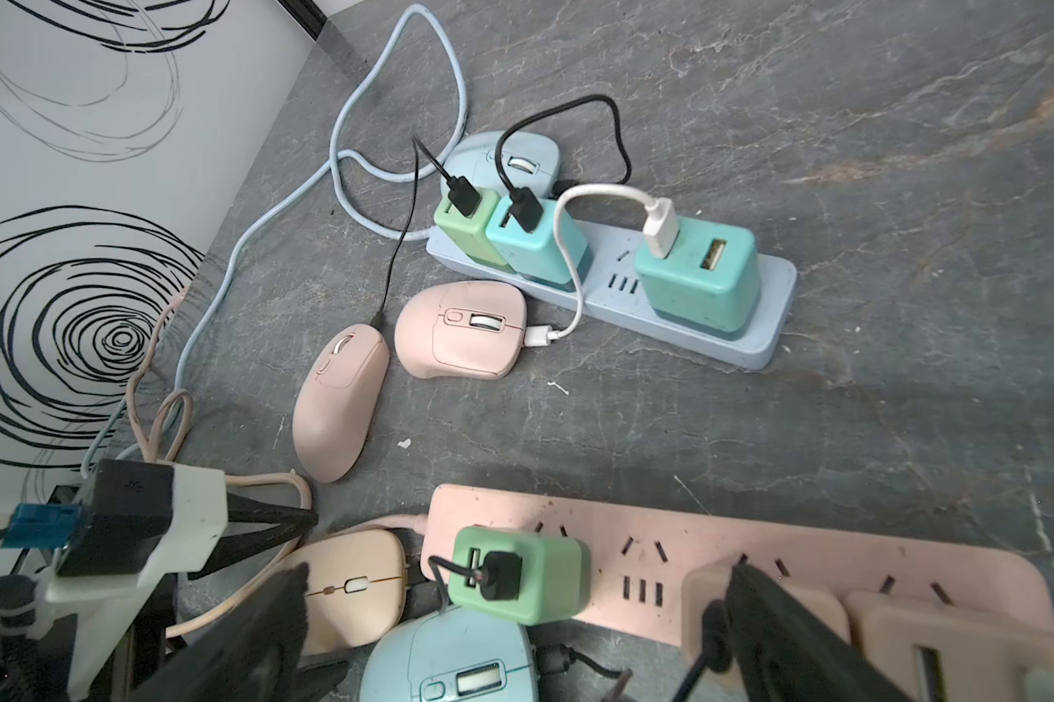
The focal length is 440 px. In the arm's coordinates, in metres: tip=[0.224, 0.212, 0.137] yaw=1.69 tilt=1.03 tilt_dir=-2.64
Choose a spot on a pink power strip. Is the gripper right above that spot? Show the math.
Pink power strip: pixel (652, 540)
Where the gripper would land: (655, 582)
Error right in the image ~ 0.000 m
Error up in the image ~ 0.014 m
Image right, in the arm's axes = (cos(yaw), sin(yaw)) = (cos(1.69), sin(1.69)) = (-0.119, 0.993)
Image up, in the arm's axes = (-sin(yaw), cos(yaw)) = (-0.993, -0.119)
Move = error right * image right + error up * image up = 0.000 * (-0.119, 0.993) + 0.014 * (-0.993, -0.119) = (-0.014, -0.002) m
Goal = tip + move = (0.224, 0.212) + (-0.014, -0.002) = (0.210, 0.210) m
Distance to move = sqrt((-0.014)**2 + (-0.002)**2) = 0.014 m
Lined up (within 0.02 m)? 0.014 < 0.02, so yes
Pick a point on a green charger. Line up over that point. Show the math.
Green charger: pixel (519, 577)
Where the gripper would land: (655, 582)
Error right in the image ~ -0.033 m
Error up in the image ~ 0.002 m
Image right, in the arm's axes = (cos(yaw), sin(yaw)) = (cos(1.69), sin(1.69)) = (-0.119, 0.993)
Image up, in the arm's axes = (-sin(yaw), cos(yaw)) = (-0.993, -0.119)
Move = error right * image right + error up * image up = -0.033 * (-0.119, 0.993) + 0.002 * (-0.993, -0.119) = (0.002, -0.033) m
Goal = tip + move = (0.224, 0.212) + (0.002, -0.033) = (0.226, 0.179) m
Distance to move = sqrt(0.002**2 + (-0.033)**2) = 0.033 m
Lined up already (within 0.02 m)? 0.033 >= 0.02, so no
